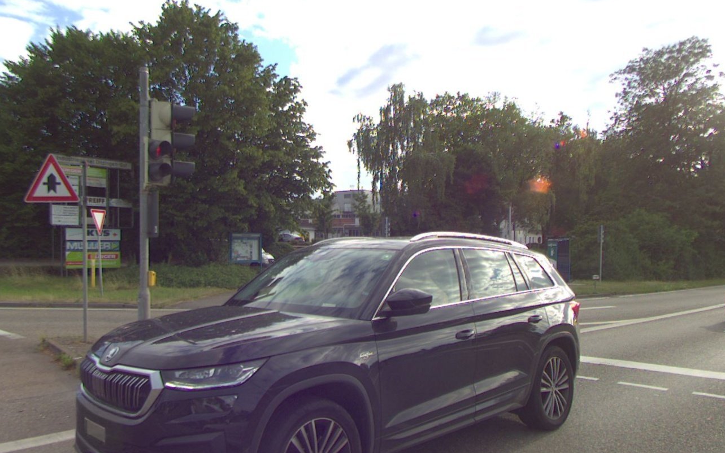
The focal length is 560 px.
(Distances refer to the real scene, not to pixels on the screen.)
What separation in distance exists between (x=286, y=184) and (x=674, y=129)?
107 ft

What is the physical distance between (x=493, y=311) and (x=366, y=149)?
4042 cm

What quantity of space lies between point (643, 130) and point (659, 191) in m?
11.6

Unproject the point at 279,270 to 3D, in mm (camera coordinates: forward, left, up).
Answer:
(4652, 702, -355)

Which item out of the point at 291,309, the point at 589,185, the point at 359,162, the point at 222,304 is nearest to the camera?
the point at 291,309

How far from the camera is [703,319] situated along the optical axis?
13.7 m

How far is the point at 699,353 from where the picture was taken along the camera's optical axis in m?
8.91

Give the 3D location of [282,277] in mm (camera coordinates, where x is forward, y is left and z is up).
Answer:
(4676, 684, -412)

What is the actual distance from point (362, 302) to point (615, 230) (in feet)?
114

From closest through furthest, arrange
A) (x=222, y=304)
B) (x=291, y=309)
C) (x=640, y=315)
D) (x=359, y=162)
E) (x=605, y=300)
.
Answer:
(x=291, y=309) < (x=222, y=304) < (x=640, y=315) < (x=605, y=300) < (x=359, y=162)

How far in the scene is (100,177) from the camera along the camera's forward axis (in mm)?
8757

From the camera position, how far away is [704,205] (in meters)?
42.5

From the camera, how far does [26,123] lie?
2249 cm

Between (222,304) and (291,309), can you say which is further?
(222,304)

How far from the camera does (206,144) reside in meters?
25.8

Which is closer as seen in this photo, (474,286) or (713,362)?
(474,286)

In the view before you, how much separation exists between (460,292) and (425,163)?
39.1 m

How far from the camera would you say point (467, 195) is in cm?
4710

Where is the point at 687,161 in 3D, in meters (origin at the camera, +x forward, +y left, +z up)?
(44.19, -23.76, 4.53)

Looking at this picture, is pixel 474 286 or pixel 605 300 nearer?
pixel 474 286

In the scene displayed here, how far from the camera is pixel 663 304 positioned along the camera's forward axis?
58.5ft

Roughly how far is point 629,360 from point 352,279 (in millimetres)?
5112

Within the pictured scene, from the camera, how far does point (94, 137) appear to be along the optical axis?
2484 centimetres
